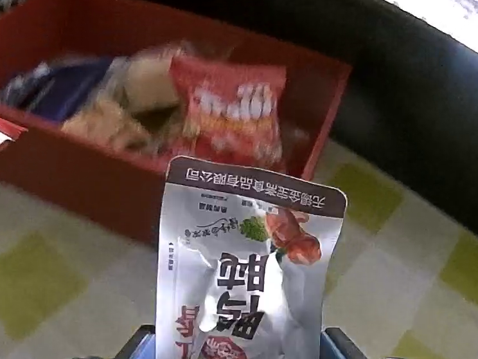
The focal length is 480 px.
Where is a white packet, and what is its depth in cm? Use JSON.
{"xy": [245, 239], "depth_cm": 12.8}
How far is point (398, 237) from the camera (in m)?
0.345
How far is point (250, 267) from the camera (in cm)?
12.6
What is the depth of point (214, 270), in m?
0.126
